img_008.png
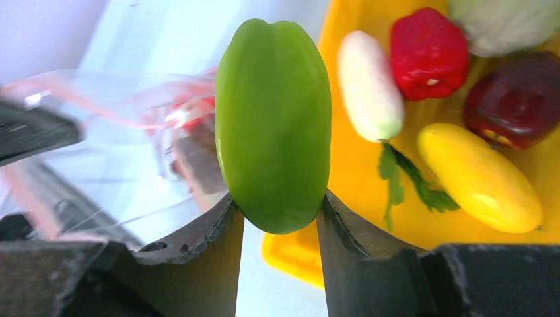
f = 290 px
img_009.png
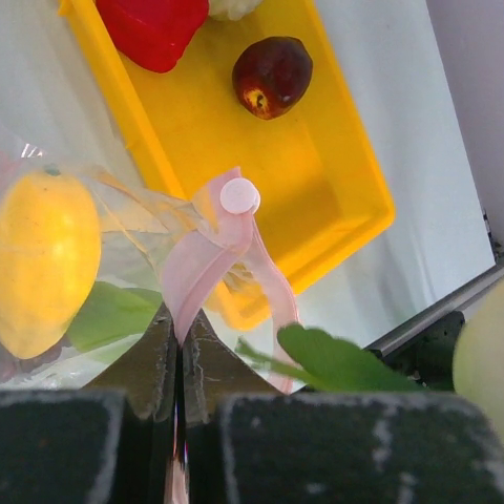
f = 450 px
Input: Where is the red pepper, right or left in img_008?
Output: right
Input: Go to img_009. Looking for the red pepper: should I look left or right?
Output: left
